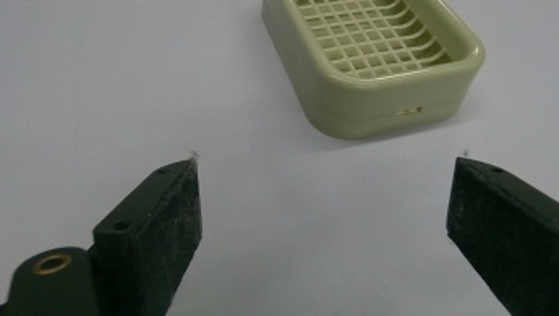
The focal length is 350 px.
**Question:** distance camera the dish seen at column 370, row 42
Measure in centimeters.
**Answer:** 18.4 cm

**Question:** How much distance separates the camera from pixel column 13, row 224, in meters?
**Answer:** 0.139 m

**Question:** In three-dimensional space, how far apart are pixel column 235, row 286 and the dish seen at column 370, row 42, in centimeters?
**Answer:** 13.7 cm

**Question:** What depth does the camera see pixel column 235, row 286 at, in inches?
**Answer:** 5.1 in

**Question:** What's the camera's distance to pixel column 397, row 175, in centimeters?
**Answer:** 15.8 cm

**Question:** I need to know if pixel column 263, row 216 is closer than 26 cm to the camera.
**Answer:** Yes

